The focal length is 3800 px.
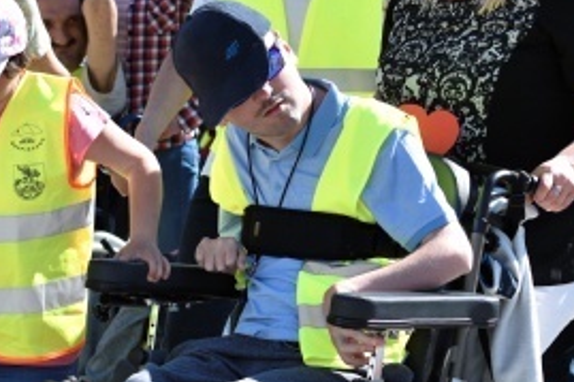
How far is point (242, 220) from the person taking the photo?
8380mm

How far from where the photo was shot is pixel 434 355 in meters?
8.13

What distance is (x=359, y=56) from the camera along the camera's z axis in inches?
395

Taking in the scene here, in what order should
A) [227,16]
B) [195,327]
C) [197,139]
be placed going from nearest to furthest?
1. [227,16]
2. [195,327]
3. [197,139]

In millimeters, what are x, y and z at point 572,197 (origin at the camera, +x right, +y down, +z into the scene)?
(647, 14, 8591)

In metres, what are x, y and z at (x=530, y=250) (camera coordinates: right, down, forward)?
(0.60, 0.15, 9.34)

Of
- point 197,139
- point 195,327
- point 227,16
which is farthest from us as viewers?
point 197,139

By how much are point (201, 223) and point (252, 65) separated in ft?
4.86

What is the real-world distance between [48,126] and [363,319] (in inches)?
56.3

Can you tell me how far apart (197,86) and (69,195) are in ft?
3.02

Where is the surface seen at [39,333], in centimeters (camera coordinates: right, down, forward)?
(-56, 32, 862)

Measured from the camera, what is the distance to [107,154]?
8613 millimetres

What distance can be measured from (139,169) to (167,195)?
4.61 metres

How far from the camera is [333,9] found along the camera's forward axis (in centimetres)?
1008

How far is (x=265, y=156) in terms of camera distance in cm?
821

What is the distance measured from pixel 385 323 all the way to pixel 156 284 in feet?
2.84

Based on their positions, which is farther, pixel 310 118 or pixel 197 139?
pixel 197 139

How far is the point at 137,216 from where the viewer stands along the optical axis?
28.2 ft

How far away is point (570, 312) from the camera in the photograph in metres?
9.52

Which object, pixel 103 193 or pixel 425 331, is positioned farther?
pixel 103 193

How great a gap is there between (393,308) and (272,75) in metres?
0.69

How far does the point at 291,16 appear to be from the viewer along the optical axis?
10.2 meters
